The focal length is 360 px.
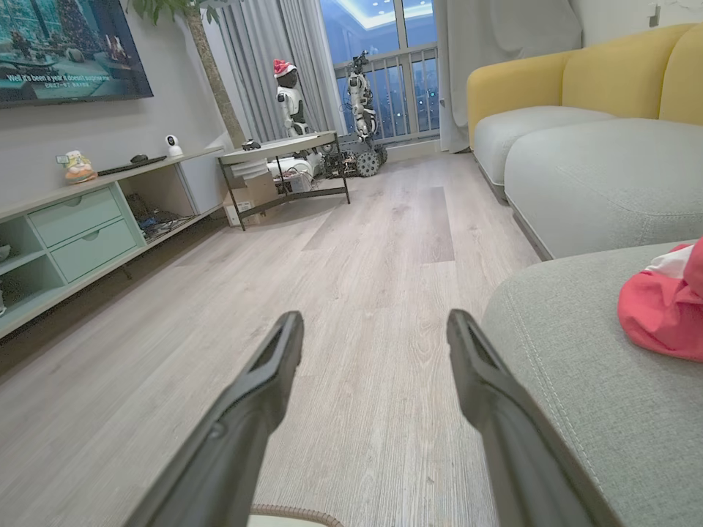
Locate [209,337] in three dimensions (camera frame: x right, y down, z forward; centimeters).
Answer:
(-46.8, 24.5, 122.4)

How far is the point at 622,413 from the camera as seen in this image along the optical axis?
0.829 ft

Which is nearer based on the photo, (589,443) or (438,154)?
(589,443)

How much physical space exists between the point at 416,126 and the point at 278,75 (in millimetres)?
1408

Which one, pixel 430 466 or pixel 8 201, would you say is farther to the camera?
pixel 8 201

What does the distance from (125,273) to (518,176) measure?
204.8 cm

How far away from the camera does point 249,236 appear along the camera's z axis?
2206mm

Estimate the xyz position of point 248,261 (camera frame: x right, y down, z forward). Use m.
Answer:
(-0.502, -0.005, 1.813)

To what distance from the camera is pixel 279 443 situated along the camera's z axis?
752mm

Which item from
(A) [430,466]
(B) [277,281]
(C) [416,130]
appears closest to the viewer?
(A) [430,466]

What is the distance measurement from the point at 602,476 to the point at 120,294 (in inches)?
79.38

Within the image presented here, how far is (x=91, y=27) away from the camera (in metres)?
1.92

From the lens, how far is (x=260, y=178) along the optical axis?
242.2 centimetres

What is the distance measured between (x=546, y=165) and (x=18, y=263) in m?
1.83

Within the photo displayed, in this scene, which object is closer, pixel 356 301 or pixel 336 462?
pixel 336 462

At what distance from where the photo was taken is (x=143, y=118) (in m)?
2.30

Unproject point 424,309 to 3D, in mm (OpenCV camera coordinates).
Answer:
(219, 140, 1082)

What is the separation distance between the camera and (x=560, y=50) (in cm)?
268.8

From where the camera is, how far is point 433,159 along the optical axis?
127.03 inches

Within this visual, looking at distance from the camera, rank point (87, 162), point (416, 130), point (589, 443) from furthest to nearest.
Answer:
point (416, 130), point (87, 162), point (589, 443)

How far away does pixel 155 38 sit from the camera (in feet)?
8.05

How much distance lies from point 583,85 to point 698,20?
56.5 centimetres

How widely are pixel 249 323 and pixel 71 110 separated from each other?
156.4cm
